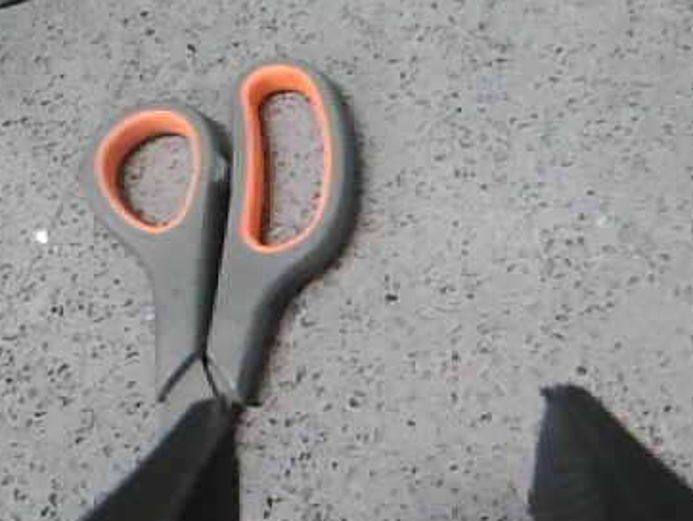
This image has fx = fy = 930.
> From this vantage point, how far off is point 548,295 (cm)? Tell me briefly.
Roughly 23.7 cm.
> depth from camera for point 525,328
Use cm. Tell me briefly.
Maybe 23.5 cm.
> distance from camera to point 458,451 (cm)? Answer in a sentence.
It's 22.3 cm away.
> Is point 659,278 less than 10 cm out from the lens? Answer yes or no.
no
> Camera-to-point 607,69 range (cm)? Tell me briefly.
26.8 cm, roughly.
